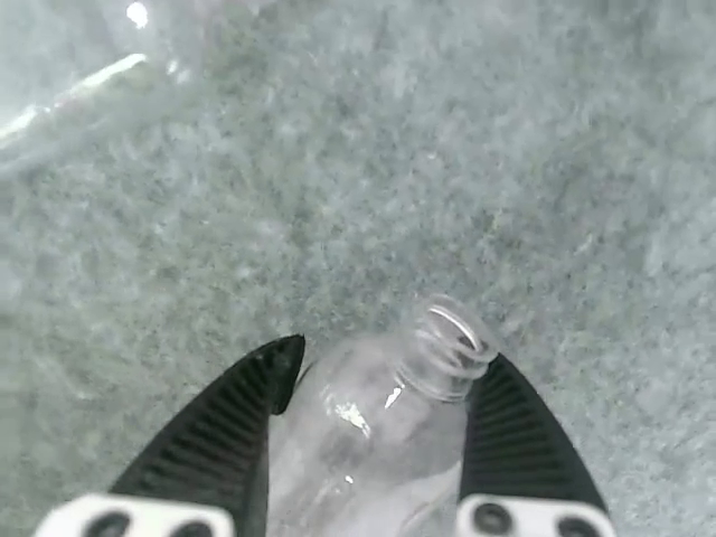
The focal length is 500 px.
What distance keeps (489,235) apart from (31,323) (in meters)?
0.126

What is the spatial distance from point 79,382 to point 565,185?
0.483ft

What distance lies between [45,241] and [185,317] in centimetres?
3.9

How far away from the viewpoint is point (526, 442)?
3.69 inches

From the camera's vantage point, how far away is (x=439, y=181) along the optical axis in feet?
0.458

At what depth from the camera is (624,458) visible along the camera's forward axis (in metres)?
0.182

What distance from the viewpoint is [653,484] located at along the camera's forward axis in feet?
0.620

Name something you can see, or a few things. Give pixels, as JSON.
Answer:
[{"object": "bottle", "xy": [431, 360]}]

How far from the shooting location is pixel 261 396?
10.4 centimetres

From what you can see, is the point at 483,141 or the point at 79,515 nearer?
the point at 79,515

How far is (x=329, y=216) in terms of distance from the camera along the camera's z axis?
13.7cm

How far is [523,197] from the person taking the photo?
14.5cm

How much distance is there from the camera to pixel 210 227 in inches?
5.22

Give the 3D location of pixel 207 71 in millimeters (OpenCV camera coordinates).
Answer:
(-39, -48, 122)

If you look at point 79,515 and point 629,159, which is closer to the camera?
point 79,515

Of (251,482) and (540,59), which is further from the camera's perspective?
(540,59)

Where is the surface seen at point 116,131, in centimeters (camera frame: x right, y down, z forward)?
(-6.1, -3.3, 12.2)

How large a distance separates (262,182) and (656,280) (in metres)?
0.126
